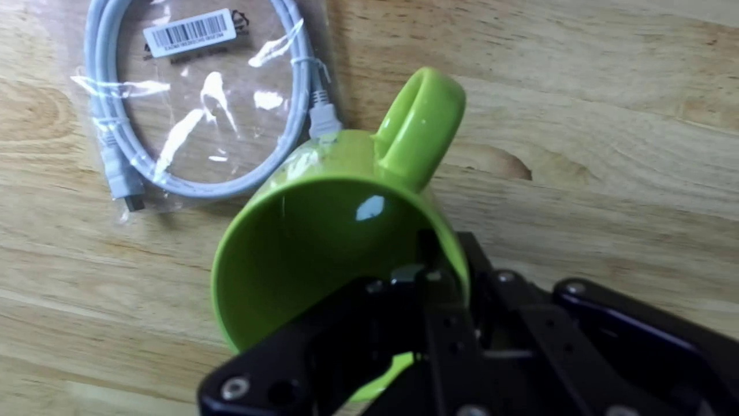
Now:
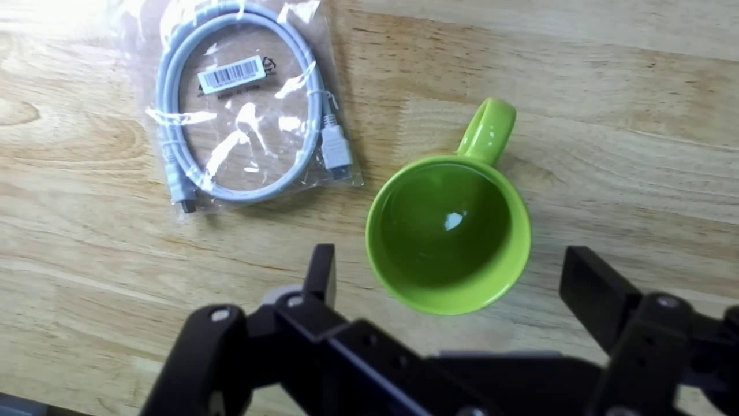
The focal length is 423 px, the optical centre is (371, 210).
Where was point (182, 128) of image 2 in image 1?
[123, 102]
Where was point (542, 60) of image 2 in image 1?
[586, 31]
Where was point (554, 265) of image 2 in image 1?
[579, 274]
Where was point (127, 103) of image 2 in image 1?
[44, 64]
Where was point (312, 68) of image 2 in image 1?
[298, 28]
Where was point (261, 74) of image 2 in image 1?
[230, 34]
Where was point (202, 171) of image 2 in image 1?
[152, 158]
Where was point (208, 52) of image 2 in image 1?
[156, 0]
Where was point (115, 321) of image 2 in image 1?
[44, 341]
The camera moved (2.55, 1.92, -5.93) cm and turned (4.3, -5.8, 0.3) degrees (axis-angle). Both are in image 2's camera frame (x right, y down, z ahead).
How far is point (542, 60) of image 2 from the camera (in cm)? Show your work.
In image 1: (586, 31)
Lens distortion: small
Without the rotation = (586, 31) rotated by (-4.3, 5.8, -0.3) degrees = (635, 57)
Parallax in x = 635 - 542 = 93 px
Pixels from centre = 635 - 371 = 264 px
Depth = (focal length × move right - pixels from centre × move ahead) / parallax = (423 × 2.55 - 264 × (-5.93)) / 93 = (1078.65 - (-1565.52)) / 93 = 2644.17 / 93 = 28.4 cm
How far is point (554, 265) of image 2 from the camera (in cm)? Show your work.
In image 1: (579, 274)
Lens distortion: small
Without the rotation = (579, 274) rotated by (-4.3, 5.8, -0.3) degrees = (639, 310)
Parallax in x = 639 - 554 = 85 px
Pixels from centre = 639 - 371 = 268 px
Depth = (focal length × move right - pixels from centre × move ahead) / parallax = (423 × 2.55 - 268 × (-5.93)) / 85 = (1078.65 - (-1589.24)) / 85 = 2667.89 / 85 = 31.4 cm
